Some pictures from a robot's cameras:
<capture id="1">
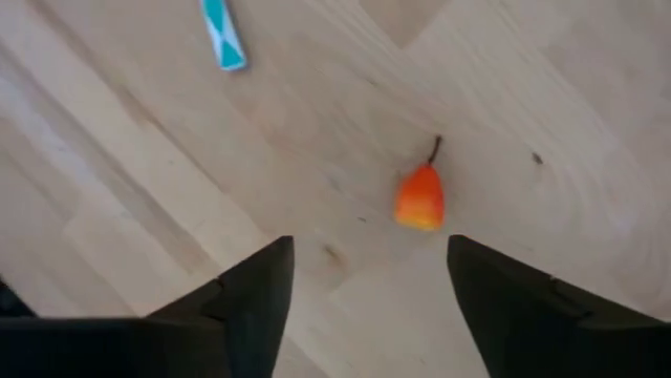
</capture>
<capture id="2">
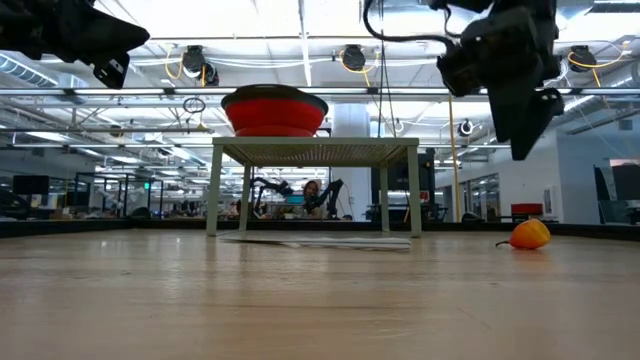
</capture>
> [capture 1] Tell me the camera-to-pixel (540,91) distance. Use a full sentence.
Measured from the camera, pixel (540,91) is 6.7 in away.
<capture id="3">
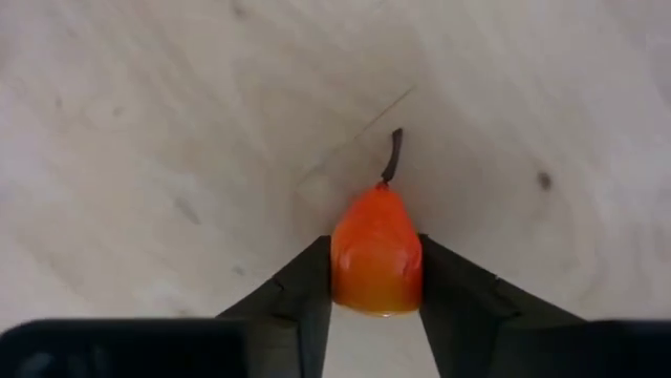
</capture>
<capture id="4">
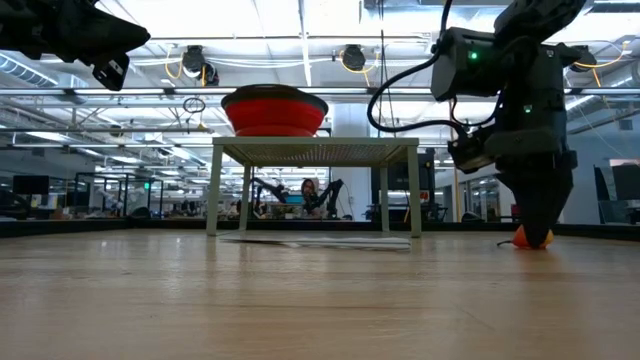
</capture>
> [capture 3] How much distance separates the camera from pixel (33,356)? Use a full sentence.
The depth of pixel (33,356) is 1.4 in.
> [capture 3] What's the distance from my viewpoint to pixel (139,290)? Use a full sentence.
The estimated depth of pixel (139,290) from the camera is 5.0 in.
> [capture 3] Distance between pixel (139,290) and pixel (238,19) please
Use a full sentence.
Going straight from pixel (139,290) to pixel (238,19) covers 4.1 in.
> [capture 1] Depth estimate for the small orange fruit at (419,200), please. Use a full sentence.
Looking through the camera, the small orange fruit at (419,200) is about 7.0 in away.
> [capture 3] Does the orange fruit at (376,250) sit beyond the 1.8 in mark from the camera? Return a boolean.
true
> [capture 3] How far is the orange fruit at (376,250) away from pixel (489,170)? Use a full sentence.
The orange fruit at (376,250) and pixel (489,170) sit about 1.7 in from each other.
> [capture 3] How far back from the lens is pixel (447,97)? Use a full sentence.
Pixel (447,97) lies at roughly 3.7 in from the camera.
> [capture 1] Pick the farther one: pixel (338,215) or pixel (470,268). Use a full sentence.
Comparing pixel (338,215) with pixel (470,268), the object at greater depth is pixel (338,215).
